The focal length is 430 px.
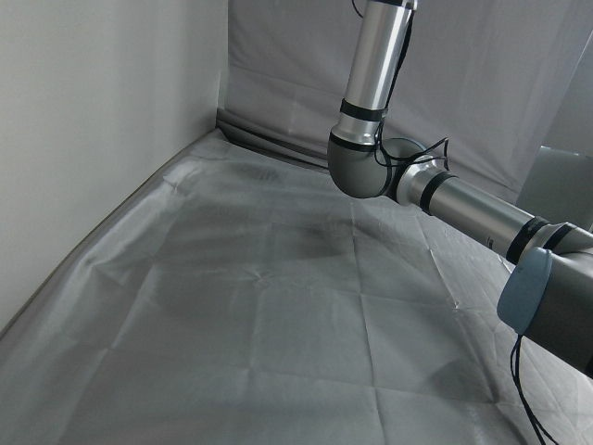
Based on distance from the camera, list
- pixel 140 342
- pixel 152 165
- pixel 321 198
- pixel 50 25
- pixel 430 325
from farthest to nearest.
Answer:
pixel 321 198 → pixel 152 165 → pixel 430 325 → pixel 140 342 → pixel 50 25

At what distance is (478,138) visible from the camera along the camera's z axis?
1.225 m

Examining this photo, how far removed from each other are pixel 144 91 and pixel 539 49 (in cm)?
99.3

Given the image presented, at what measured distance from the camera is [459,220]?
746 millimetres

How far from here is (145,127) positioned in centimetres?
79.0

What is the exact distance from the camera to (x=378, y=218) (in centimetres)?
100.4

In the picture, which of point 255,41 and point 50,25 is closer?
point 50,25

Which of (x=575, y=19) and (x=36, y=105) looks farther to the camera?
(x=575, y=19)

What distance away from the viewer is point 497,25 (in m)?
1.099

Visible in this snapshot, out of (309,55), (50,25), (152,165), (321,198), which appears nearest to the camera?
(50,25)

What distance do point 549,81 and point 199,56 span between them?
913 mm

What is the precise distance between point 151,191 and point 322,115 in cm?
60.8

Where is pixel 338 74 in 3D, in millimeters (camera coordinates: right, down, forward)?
(113, -411, 1189)

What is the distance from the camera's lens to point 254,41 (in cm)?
118.3

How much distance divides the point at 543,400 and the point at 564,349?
0.460 feet

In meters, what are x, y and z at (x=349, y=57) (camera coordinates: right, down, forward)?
(0.142, -0.449, 1.168)

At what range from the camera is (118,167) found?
71.4 cm

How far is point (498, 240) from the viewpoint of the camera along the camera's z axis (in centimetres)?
70.2

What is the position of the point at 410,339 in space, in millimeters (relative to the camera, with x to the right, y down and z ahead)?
(177, 184, 669)

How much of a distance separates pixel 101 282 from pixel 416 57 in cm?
97.1

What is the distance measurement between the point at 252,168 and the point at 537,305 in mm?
730

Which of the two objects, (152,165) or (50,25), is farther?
(152,165)

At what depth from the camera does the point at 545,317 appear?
0.533 meters
